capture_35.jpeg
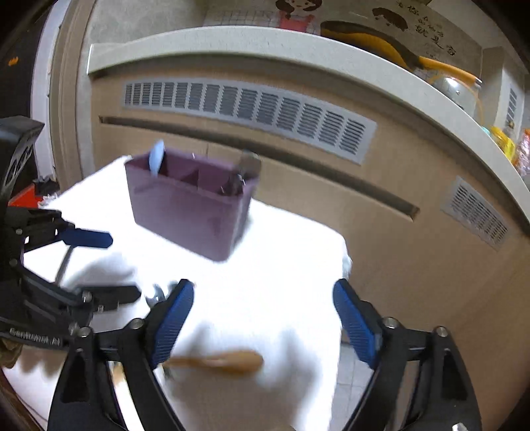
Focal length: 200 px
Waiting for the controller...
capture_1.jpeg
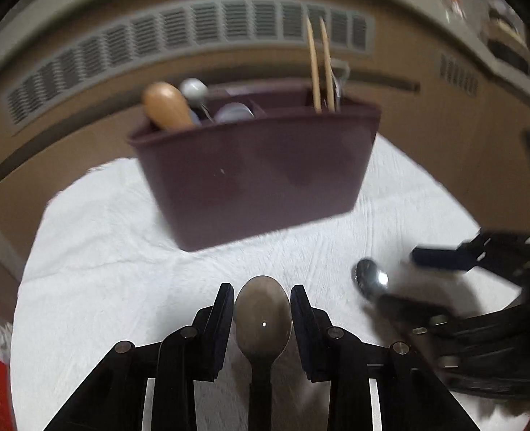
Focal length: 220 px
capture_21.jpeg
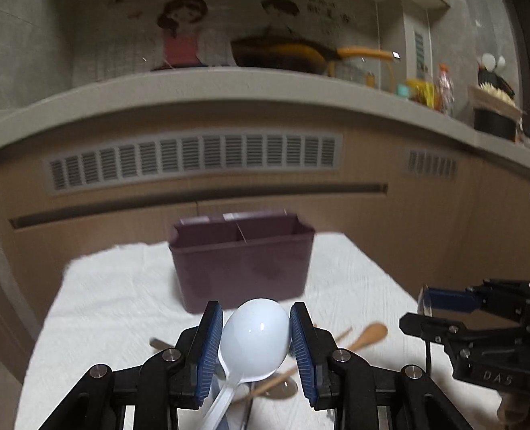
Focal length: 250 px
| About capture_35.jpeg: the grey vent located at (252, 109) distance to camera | 31.7 centimeters. |
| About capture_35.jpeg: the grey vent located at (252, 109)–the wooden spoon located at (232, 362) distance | 36.8 centimeters. |
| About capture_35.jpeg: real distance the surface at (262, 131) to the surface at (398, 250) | 36.4 centimeters. |
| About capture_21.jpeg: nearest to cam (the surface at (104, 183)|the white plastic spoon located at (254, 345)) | The white plastic spoon located at (254, 345). |
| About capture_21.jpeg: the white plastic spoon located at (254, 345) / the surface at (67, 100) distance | 44.4 centimeters. |
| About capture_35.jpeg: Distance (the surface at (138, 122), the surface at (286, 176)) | 40.1 centimeters. |
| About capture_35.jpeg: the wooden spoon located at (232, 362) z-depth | 16.9 centimeters. |
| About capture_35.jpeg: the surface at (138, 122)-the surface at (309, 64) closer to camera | The surface at (309, 64). |
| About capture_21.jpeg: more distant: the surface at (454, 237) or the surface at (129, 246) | The surface at (454, 237). |
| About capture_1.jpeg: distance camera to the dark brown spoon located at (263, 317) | 11.3 centimeters. |
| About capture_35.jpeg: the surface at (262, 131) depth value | 33.5 centimeters. |
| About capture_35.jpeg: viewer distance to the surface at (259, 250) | 30.8 centimeters. |
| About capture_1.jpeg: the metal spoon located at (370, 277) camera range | 14.8 centimeters. |
